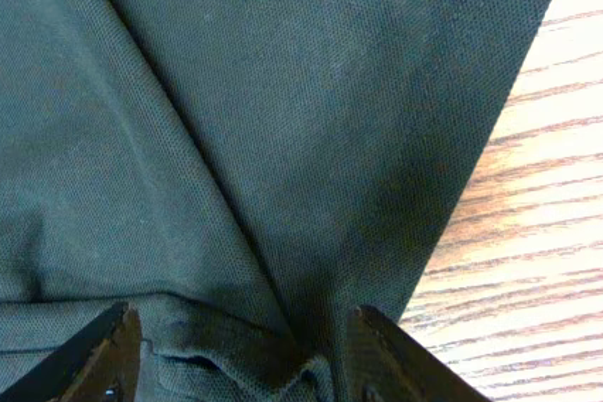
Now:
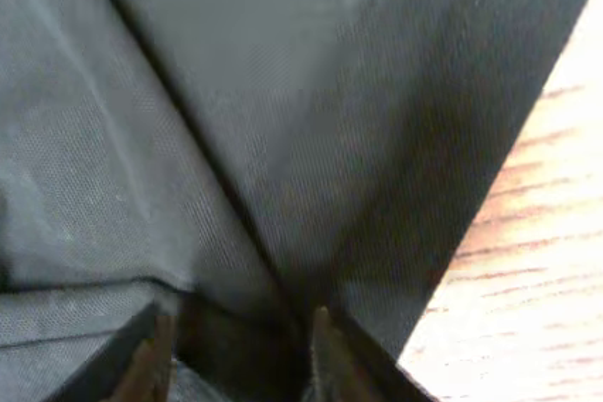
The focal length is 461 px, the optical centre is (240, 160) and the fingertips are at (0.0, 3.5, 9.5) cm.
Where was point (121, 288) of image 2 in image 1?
[140, 299]
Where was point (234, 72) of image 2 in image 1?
[242, 118]
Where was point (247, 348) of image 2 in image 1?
[249, 350]
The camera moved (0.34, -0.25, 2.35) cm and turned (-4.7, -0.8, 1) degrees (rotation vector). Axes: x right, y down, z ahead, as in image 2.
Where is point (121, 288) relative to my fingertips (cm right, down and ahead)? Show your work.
In image 1: (140, 299)
Lens distortion: small
With the camera's turn undone = (140, 299) rotated by (4.7, 0.8, -1) degrees = (151, 260)
Disparity in x = 151 - 121 = 30 px
Pixels from centre = 151 - 240 = -89 px
Depth = (focal length * move right - pixels from centre * move ahead) / disparity = (461 * 0.34 - (-89) * 2.35) / 30 = (156.74 - (-209.15)) / 30 = 365.89 / 30 = 12.2 cm
Right of the camera = (x - centre x) * depth / focal length = (121 - 240) * 12.2 / 461 = -3.1 cm
Down from the camera = (y - centre y) * depth / focal length = (288 - 160) * 12.2 / 461 = 3.4 cm
Offset = (right, down, depth) - fingertips = (-3.1, 3.4, 12.2) - (0.0, 3.5, 9.5) = (-3.1, -0.1, 2.7) cm
Between the fingers? no
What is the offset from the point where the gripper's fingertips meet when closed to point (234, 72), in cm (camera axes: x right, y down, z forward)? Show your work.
In image 1: (242, 118)
Lens distortion: small, but there's too little parallax to triangulate reliably
Depth ≈ 10.8 cm
Right of the camera = (x - centre x) * depth / focal length = (234 - 240) * 10.8 / 461 = -0.1 cm
Down from the camera = (y - centre y) * depth / focal length = (72 - 160) * 10.8 / 461 = -2.1 cm
Offset = (right, down, depth) - fingertips = (-0.1, -2.1, 10.8) - (0.0, 3.5, 9.5) = (-0.1, -5.6, 1.3) cm
Between the fingers? no
